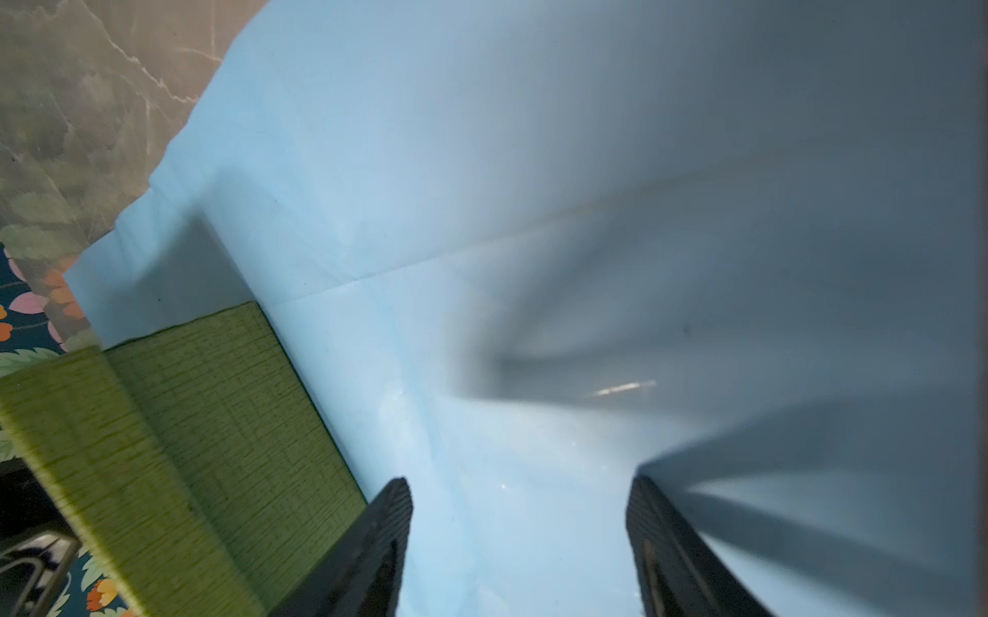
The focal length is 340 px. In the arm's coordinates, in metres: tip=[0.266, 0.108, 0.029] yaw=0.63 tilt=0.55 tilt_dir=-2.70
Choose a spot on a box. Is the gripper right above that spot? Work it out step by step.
Box: at (214, 407)
Going straight down, the gripper lands at: (538, 456)
Offset right in the picture ≈ -0.125 m
Offset up in the picture ≈ -0.007 m (as if seen from straight overhead; perspective puts the point's pixel above the landing spot)
Picture right, in the arm's axes = (cos(yaw), sin(yaw)) = (cos(0.63), sin(0.63)) = (0.808, 0.589)
Picture up, in the arm's axes = (-sin(yaw), cos(yaw)) = (-0.589, 0.808)
Move = offset right × picture right + offset up × picture up = -0.125 × (0.808, 0.589) + (-0.007) × (-0.589, 0.808) = (-0.097, -0.079) m
Target = tip + move = (0.266, 0.108) + (-0.097, -0.079) = (0.169, 0.029) m
Distance to move = √((-0.097)² + (-0.079)²) = 0.125 m
Lined up (within 0.02 m)? 0.125 ≥ 0.02, so no
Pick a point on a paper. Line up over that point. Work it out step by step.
Paper: at (482, 160)
Going straight down, the gripper lands at: (538, 456)
Offset right in the picture ≈ -0.016 m
Offset up in the picture ≈ 0.080 m
Picture right, in the arm's axes = (cos(yaw), sin(yaw)) = (cos(0.63), sin(0.63)) = (0.808, 0.589)
Picture up, in the arm's axes = (-sin(yaw), cos(yaw)) = (-0.589, 0.808)
Move = offset right × picture right + offset up × picture up = -0.016 × (0.808, 0.589) + 0.080 × (-0.589, 0.808) = (-0.060, 0.055) m
Target = tip + move = (0.266, 0.108) + (-0.060, 0.055) = (0.206, 0.163) m
Distance to move = √((-0.060)² + 0.055²) = 0.081 m
Lined up before moving (within 0.02 m)? 0.081 ≥ 0.02, so no
